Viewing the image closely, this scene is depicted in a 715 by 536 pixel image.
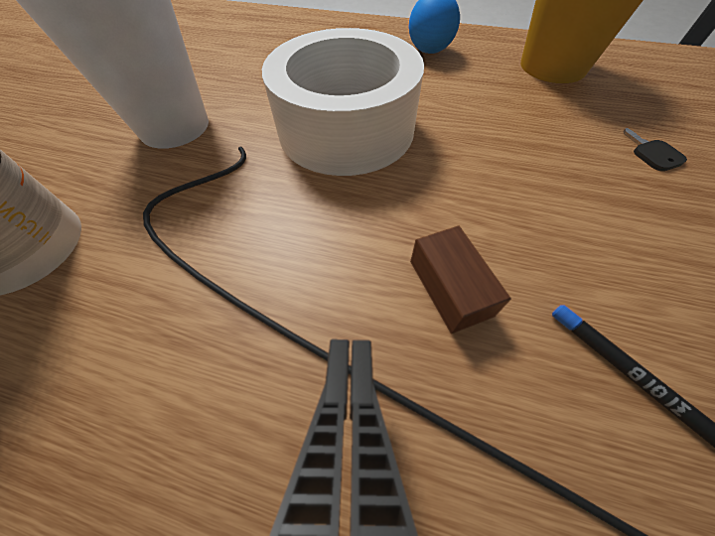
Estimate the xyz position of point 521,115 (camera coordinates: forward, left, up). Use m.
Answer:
(0.252, -0.134, 0.125)

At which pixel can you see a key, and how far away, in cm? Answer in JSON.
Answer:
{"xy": [656, 153], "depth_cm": 22.1}

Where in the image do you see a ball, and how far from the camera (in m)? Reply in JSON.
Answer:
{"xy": [434, 24], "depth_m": 0.273}

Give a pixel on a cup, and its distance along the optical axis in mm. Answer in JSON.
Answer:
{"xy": [130, 63], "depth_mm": 183}

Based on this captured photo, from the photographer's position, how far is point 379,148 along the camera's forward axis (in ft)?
0.676

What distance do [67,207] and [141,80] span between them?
9.2cm

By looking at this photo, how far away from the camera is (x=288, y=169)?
223 millimetres

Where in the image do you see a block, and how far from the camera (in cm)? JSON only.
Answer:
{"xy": [458, 279], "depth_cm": 14.7}

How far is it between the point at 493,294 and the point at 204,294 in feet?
0.494

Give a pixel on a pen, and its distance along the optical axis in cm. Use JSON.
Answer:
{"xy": [639, 374], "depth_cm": 13.8}

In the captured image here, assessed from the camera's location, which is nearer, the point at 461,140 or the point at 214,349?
the point at 214,349

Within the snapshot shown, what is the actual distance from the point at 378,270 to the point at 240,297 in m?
0.078

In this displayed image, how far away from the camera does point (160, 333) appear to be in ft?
0.524

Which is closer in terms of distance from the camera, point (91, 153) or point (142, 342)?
point (142, 342)

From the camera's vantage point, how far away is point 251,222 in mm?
197

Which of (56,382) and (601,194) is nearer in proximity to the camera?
(56,382)

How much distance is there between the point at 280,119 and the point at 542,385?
0.700 ft

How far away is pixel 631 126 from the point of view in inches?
9.55

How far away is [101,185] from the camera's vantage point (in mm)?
218

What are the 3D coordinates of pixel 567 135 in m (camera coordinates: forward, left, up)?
(0.238, -0.162, 0.102)

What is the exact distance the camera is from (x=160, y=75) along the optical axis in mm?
197

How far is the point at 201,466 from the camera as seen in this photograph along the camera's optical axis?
0.129m
